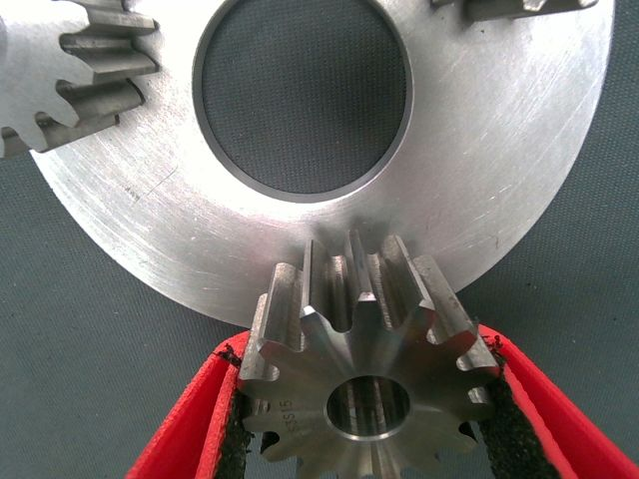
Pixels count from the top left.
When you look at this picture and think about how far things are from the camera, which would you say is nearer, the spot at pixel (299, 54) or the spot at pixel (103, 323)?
The spot at pixel (299, 54) is closest.
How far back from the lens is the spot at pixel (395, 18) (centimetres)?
Looks like 8.1 centimetres.
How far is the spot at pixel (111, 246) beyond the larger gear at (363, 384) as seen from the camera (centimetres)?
That's about 2.2 centimetres.
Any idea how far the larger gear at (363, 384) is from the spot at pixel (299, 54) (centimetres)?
My estimate is 7.6 centimetres.
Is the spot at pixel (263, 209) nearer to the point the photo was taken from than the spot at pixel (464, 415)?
No
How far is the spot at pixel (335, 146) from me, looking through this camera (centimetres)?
Roughly 9.9 centimetres.
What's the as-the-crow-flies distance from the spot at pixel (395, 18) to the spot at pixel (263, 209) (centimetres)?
~5.4 centimetres
